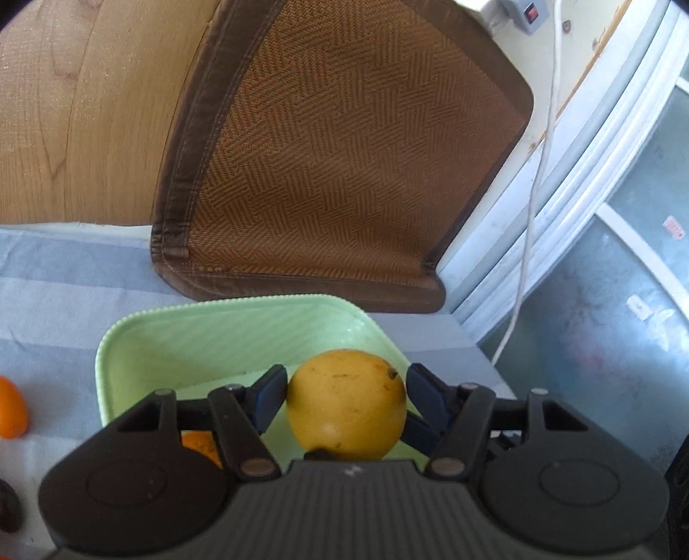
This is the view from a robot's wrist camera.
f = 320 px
**Question:** What distance is there between the pale green tray at (232,327) and the yellow citrus fruit at (346,405) (cm)? No need to be exact. Just the number.
**Answer:** 9

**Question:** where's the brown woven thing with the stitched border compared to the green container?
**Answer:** it's standing just behind the green container.

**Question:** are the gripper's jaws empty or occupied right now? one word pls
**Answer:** occupied

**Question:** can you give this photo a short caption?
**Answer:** robot gripper holding a yellow fruit

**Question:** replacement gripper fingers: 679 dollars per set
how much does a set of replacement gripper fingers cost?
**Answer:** a set costs 679 dollars.

**Question:** between point (403,387) and the pale green tray at (232,327) which is further from camera
**Answer:** pale green tray at (232,327)

